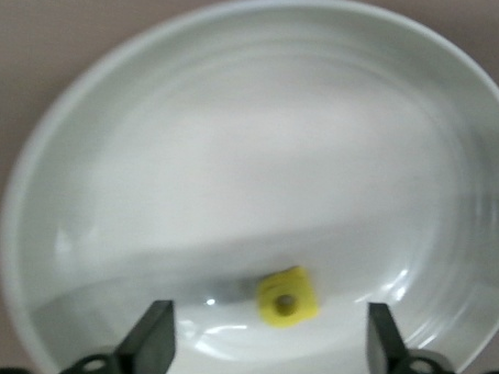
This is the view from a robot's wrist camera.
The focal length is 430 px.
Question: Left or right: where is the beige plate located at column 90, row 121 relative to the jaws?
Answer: left

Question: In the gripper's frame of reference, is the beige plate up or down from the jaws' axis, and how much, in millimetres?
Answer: 77 mm up

